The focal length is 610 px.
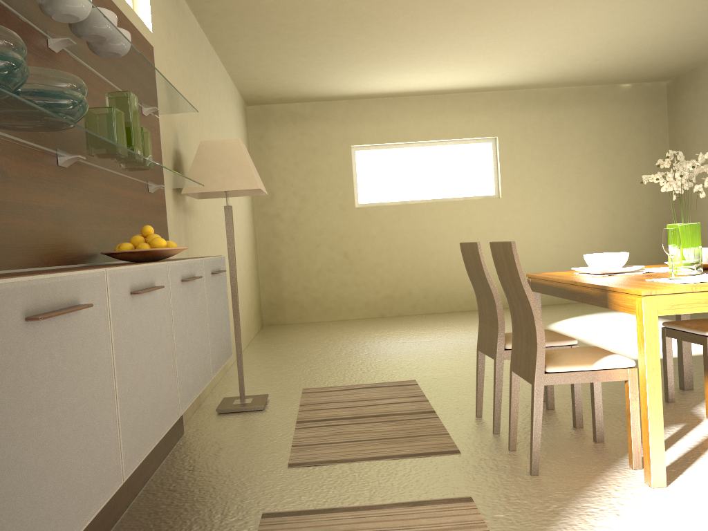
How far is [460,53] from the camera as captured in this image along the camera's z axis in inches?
258

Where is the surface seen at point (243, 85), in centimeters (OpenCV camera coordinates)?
(-130, -212, 723)

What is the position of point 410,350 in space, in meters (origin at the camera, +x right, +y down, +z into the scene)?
(0.54, 0.81, 5.84)

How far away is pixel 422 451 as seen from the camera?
304 cm

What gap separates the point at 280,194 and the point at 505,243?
595 centimetres

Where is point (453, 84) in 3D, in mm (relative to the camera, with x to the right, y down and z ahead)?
(1285, -2325, 7885)

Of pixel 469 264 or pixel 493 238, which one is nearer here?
pixel 469 264

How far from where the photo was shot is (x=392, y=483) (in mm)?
2669

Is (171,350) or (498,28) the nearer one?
(171,350)

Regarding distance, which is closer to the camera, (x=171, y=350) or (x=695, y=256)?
(x=171, y=350)

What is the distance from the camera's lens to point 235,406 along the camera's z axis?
4.05 m

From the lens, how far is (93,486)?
4.64 ft

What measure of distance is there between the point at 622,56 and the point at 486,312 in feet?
16.9

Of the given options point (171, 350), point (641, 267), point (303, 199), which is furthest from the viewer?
point (303, 199)

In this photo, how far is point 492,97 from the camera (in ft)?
27.6

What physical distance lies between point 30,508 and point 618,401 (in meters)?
3.38

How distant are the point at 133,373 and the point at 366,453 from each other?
5.28 ft

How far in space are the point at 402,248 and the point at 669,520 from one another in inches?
251

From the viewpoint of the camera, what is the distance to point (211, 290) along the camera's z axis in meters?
2.98

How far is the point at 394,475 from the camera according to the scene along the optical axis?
9.06 feet

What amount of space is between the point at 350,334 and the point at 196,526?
186 inches

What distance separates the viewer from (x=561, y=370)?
2629mm

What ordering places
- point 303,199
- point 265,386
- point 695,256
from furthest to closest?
point 303,199, point 265,386, point 695,256
